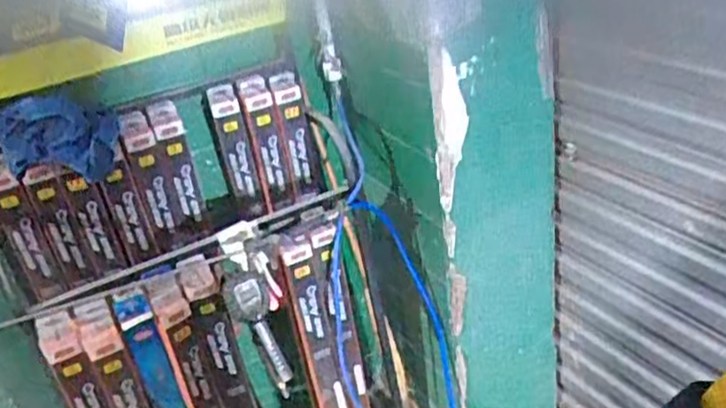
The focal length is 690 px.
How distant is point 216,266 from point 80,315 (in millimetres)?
263

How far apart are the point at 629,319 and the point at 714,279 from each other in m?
0.242

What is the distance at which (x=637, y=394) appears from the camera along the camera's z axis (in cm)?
186.2

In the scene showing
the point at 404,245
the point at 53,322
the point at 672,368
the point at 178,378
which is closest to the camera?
the point at 53,322

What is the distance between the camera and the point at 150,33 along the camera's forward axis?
62.32 inches

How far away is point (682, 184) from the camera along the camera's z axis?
4.454ft

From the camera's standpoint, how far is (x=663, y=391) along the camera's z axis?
1.816 metres

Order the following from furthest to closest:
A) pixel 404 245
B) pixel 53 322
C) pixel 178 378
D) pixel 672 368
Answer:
pixel 672 368 > pixel 404 245 > pixel 178 378 > pixel 53 322

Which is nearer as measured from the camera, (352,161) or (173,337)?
(173,337)

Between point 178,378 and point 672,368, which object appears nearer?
point 178,378

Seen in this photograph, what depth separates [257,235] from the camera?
4.700 ft

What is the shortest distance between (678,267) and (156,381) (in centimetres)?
119.0

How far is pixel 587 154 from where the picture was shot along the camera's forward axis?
1.601m

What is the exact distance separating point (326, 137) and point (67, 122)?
1.947 feet

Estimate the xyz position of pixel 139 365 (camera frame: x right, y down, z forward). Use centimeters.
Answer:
(-43.8, 31.8, 136.8)

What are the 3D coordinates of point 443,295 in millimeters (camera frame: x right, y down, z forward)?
(192, 218, 1636)

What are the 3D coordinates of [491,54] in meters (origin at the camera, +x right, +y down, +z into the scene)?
(0.251, -0.291, 1.330)

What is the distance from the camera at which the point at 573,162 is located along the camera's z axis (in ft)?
5.246

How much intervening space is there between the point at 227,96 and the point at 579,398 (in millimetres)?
1237

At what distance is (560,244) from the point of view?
5.562 feet

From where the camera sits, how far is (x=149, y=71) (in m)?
1.603

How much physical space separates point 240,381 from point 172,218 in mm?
398
